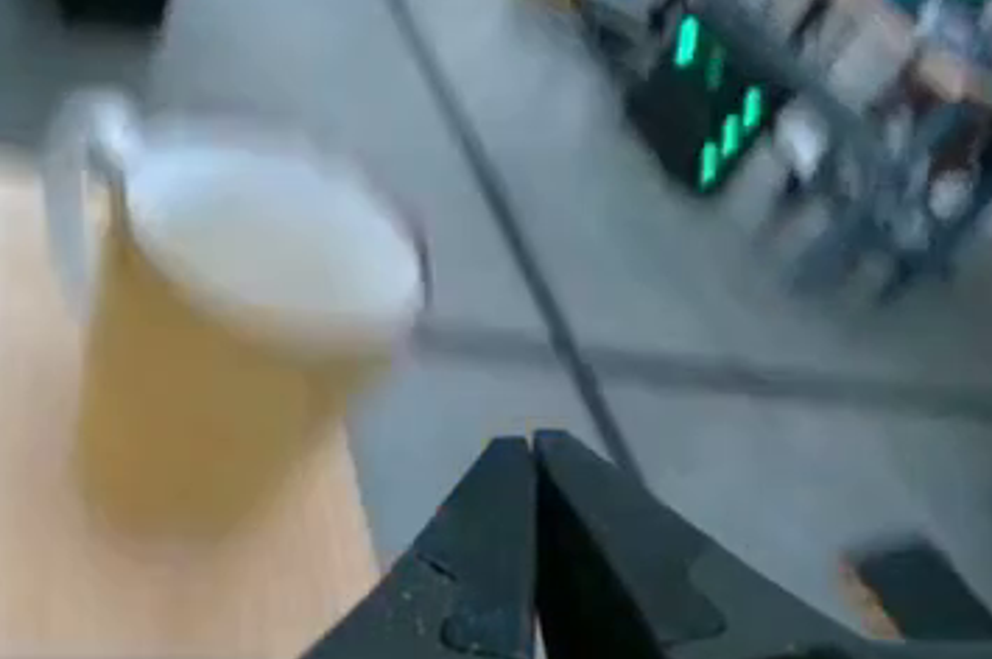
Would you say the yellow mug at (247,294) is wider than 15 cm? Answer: No
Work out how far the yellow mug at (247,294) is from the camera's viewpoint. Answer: It's 239 mm away.
